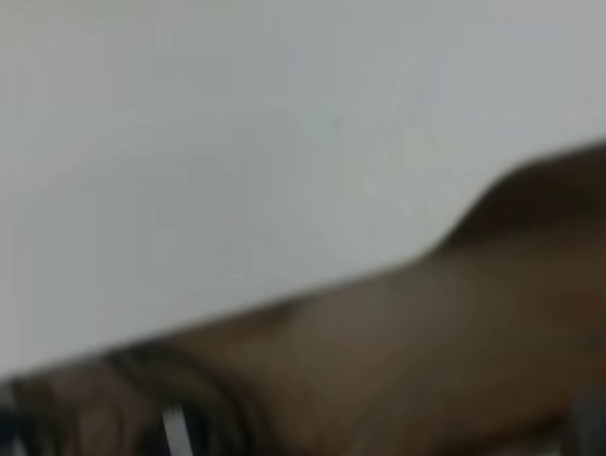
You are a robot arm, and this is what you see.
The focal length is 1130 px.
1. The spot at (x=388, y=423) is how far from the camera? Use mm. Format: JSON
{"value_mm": 811}
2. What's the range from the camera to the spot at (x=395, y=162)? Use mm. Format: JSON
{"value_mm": 422}
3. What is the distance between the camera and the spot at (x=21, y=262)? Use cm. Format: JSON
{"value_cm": 42.0}
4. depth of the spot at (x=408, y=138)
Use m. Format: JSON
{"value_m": 0.423}
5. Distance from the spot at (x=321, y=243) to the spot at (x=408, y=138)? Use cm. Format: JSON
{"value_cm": 5.1}
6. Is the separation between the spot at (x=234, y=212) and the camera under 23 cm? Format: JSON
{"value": false}
